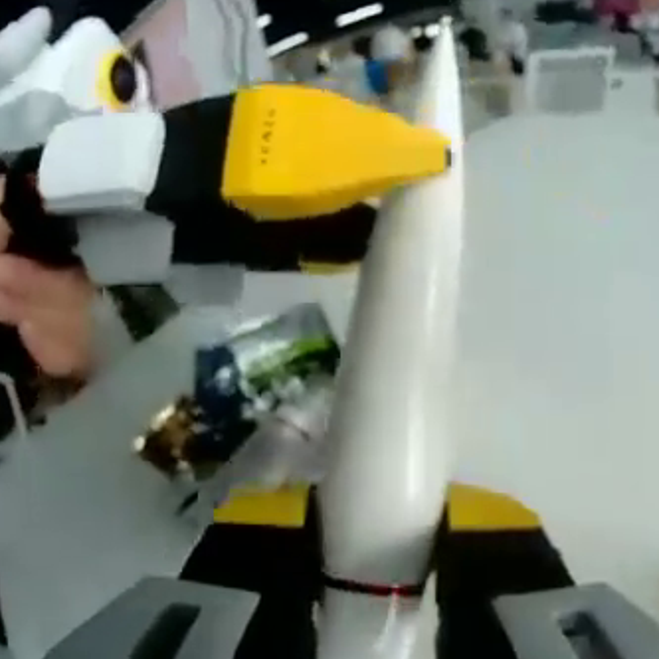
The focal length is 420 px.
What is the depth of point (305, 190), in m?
0.085
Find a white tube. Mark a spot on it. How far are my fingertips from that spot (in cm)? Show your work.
Where the fingertips would meet: pixel (416, 462), depth ≈ 12.8 cm
White tube: pixel (384, 483), depth ≈ 8.3 cm
Forward = object depth - fingertip depth = 8.3 - 12.8 = -4.5 cm
Right of the fingertips ≈ -1.1 cm
Down from the fingertips ≈ -1.4 cm
Straight-line distance = sqrt(forward^2 + right^2 + down^2) = sqrt((-4.5)^2 + (-1.1)^2 + (-1.4)^2) = 4.8 cm
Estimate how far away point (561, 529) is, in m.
0.140
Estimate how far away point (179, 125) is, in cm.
8.2
